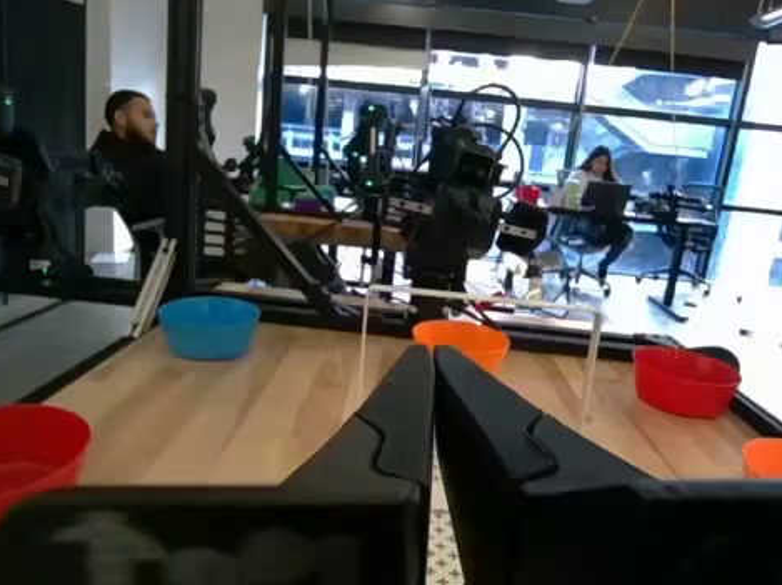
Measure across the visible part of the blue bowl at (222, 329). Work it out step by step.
Actual span ≈ 9.9 cm
Edges: (164, 328), (254, 328)
Apparent span = 254 − 164 = 90 px
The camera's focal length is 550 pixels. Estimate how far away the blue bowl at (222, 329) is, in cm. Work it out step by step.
Distance = focal length × actual span ÷ apparent span = 550 × 9.9 ÷ 90 = 60.5 cm
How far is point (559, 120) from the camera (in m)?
4.53
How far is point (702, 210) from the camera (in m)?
4.44
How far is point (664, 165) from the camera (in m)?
4.52
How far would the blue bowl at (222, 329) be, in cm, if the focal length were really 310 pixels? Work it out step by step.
Distance = focal length × actual span ÷ apparent span = 310 × 9.9 ÷ 90 = 34.1 cm
